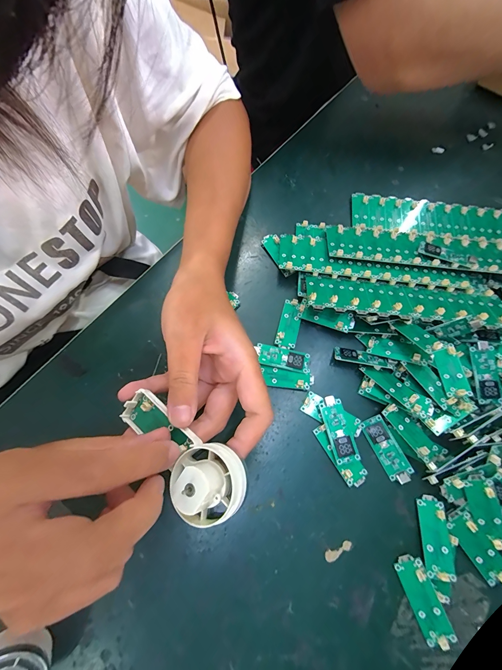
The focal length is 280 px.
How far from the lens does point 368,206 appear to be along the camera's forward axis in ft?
1.052

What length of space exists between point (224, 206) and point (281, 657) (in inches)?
12.85

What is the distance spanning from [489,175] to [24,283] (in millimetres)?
521

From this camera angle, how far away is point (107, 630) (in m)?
0.187

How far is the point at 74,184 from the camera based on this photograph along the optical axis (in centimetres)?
23.1

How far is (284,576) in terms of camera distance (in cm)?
20.0

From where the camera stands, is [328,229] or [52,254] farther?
[328,229]

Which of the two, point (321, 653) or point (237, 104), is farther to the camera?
point (237, 104)

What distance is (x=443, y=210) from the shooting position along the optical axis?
321 millimetres

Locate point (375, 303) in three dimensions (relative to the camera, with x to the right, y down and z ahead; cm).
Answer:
(10.9, -2.7, 25.0)

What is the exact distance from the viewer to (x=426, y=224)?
1.032ft

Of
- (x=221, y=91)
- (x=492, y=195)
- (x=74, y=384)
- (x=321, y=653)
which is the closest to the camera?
(x=321, y=653)

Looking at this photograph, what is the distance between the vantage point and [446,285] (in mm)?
272

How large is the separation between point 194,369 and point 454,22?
0.385m

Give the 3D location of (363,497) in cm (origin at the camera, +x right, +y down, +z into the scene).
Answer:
(8.7, 12.5, 22.0)

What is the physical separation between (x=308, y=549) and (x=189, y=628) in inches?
3.64

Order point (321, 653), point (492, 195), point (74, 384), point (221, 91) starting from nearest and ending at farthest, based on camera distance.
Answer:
1. point (321, 653)
2. point (74, 384)
3. point (221, 91)
4. point (492, 195)

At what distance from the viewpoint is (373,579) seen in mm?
201

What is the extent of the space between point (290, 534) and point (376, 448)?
94mm

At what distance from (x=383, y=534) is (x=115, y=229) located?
365mm

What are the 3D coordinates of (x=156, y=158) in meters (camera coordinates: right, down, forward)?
(-0.106, -0.197, 0.320)

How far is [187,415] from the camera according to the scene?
0.563ft

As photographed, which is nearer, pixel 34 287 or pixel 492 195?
pixel 34 287
